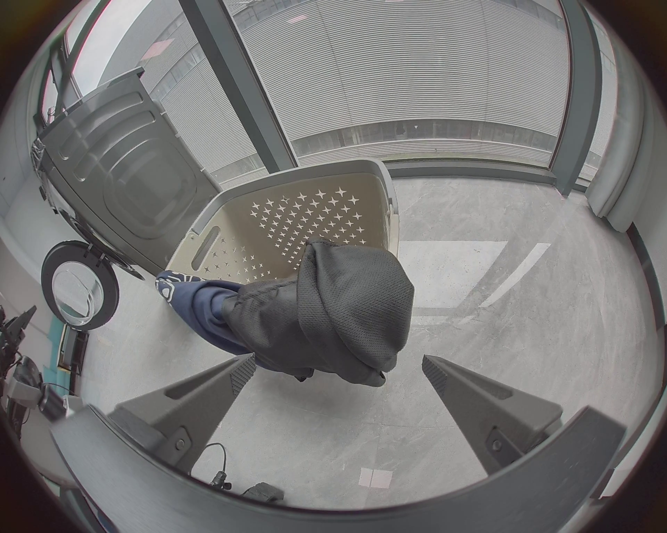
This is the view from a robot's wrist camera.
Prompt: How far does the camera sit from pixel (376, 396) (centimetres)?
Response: 36.0 centimetres

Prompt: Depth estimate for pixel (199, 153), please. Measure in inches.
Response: 31.8 inches

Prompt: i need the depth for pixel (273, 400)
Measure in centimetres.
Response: 40.6 centimetres

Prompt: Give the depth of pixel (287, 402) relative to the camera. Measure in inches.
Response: 15.7 inches

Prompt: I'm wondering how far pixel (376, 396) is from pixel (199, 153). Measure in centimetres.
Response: 140.5 centimetres

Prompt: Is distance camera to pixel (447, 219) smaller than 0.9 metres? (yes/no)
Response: yes

